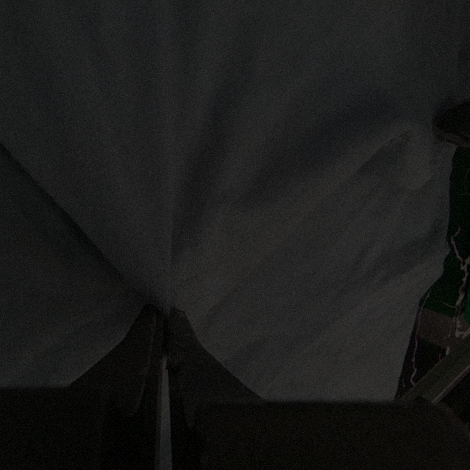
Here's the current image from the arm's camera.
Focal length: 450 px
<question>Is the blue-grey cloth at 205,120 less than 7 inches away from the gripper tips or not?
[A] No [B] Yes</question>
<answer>B</answer>
